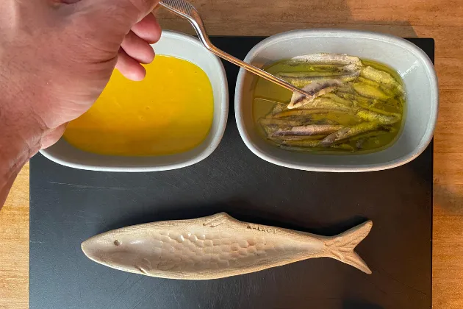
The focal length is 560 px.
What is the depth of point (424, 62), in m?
0.43
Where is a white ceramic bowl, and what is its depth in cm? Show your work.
Position in the image: (361, 48)
Endpoints: (236, 93), (437, 98)
Size in the image = √((437 - 236)² + (98 - 93)²) = 201 px
Actual size ≈ 16.0 cm
Distance = focal length · actual size / size in the image = 560 · 16.0 / 201 = 44.6 cm
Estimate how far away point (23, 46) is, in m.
0.34
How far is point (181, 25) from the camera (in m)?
0.48
